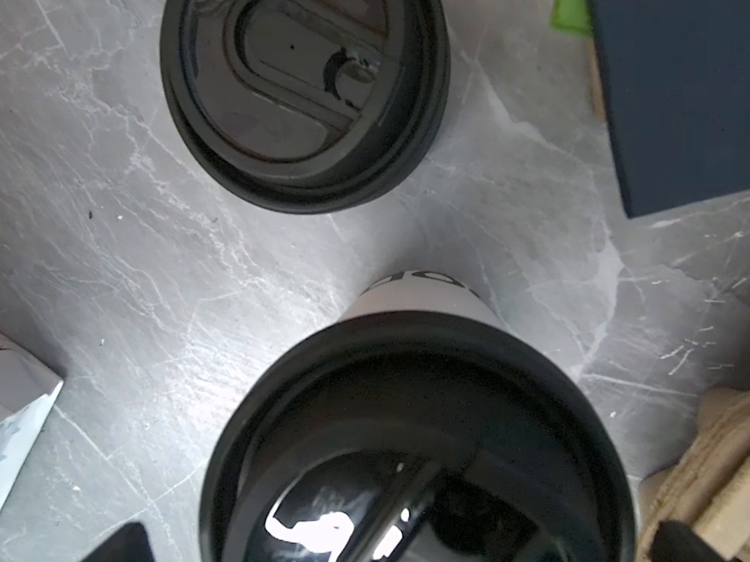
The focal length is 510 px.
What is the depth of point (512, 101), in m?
0.192
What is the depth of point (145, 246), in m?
0.211
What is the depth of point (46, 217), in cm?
21.1
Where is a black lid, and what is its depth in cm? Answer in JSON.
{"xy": [304, 32], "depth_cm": 13.9}
